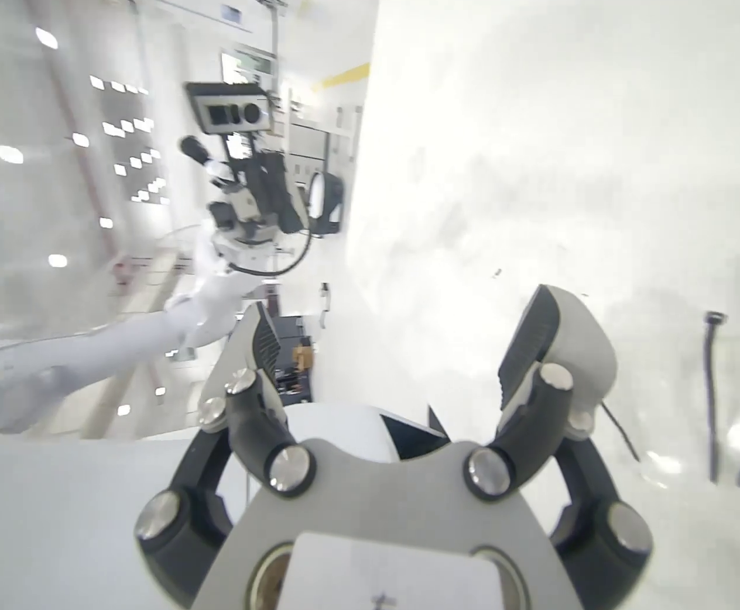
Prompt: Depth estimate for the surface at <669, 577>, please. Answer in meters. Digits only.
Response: 0.14

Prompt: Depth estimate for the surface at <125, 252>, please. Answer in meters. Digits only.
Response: 6.12

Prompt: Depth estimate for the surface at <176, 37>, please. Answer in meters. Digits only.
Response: 4.96

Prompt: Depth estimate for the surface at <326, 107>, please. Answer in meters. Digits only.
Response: 3.08

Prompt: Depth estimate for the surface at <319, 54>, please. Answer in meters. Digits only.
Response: 3.26

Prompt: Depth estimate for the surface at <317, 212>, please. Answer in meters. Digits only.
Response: 2.59

